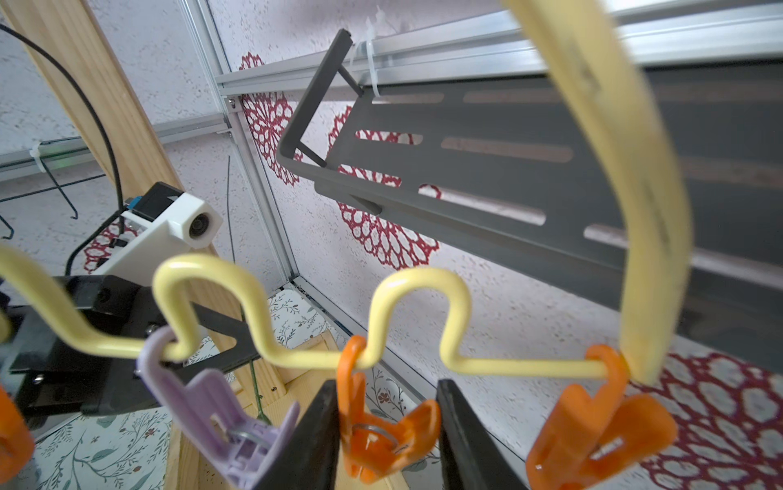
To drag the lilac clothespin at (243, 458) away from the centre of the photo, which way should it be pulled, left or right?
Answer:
left
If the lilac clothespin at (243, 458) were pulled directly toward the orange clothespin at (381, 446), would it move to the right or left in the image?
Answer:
right
